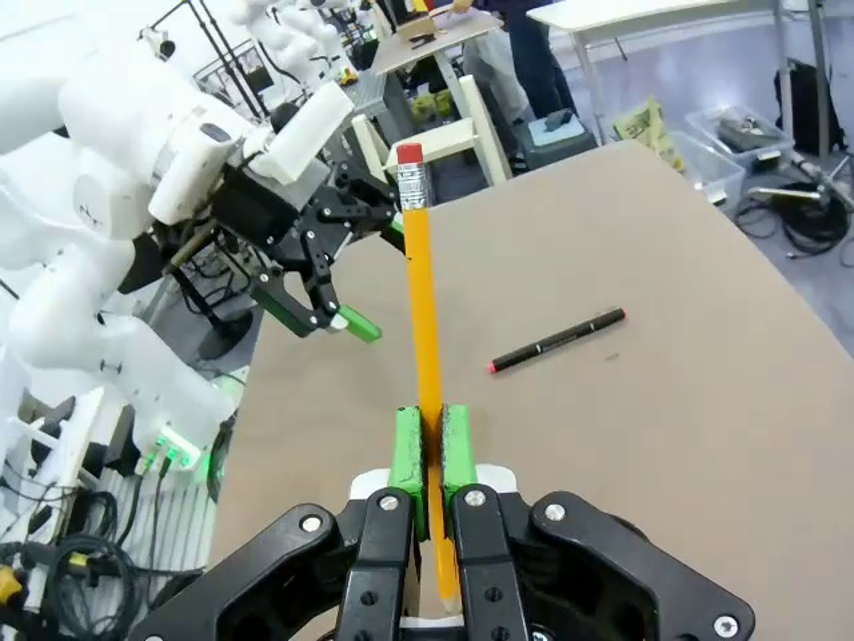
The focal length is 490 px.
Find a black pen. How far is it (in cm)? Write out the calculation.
Pixel: (603, 321)
Opposite edges: (489, 368), (625, 312)
Apparent span = √((625 − 489)² + (368 − 312)²) = 147 px
Real span ≈ 13.1 cm
Depth = focal length × real span ÷ apparent span = 490 × 13.1 ÷ 147 = 43.7 cm
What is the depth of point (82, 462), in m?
0.810
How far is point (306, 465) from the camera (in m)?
0.434
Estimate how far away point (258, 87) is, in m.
2.289
